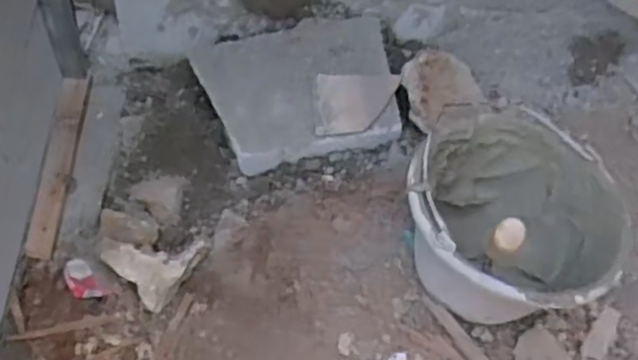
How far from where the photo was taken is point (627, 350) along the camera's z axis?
0.919 m

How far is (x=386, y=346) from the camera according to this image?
903mm

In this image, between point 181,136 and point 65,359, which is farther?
point 181,136

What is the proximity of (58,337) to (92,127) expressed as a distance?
33.9cm

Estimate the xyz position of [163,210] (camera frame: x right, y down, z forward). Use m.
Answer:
(-0.241, 0.048, 1.152)

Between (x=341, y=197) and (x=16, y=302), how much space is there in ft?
1.590

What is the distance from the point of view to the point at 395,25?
1166 millimetres

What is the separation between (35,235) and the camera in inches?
42.86

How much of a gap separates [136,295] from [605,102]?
74.6 cm

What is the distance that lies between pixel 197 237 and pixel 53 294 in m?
0.223

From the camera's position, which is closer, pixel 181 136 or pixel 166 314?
pixel 166 314

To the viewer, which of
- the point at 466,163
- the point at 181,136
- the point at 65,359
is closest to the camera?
the point at 466,163

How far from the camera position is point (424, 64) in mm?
1063

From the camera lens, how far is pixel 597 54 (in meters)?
1.111

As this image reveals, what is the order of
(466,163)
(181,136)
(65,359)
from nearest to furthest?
(466,163) → (65,359) → (181,136)

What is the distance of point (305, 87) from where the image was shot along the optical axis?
1102 millimetres

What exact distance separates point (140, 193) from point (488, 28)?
601 mm

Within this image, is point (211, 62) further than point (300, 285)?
Yes

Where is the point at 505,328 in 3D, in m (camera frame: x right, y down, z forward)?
(0.230, 0.183, 0.921)

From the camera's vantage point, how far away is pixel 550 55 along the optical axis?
112.2 cm

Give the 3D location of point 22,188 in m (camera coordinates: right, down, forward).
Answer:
(-0.422, 0.013, 1.053)

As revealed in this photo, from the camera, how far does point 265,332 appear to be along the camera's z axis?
0.986 meters

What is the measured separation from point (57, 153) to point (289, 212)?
0.381 m
